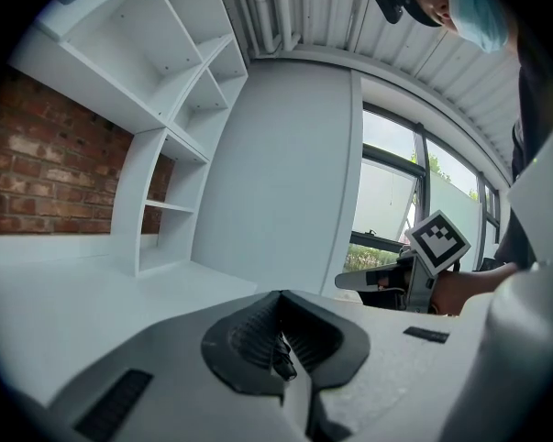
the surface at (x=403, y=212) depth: 121.4 cm.
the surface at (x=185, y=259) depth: 60.4 cm.
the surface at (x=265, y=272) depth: 89.4 cm.
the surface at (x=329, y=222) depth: 88.4 cm.
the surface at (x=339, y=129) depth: 91.0 cm.
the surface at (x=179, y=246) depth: 61.4 cm.
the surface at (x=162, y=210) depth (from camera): 63.4 cm.
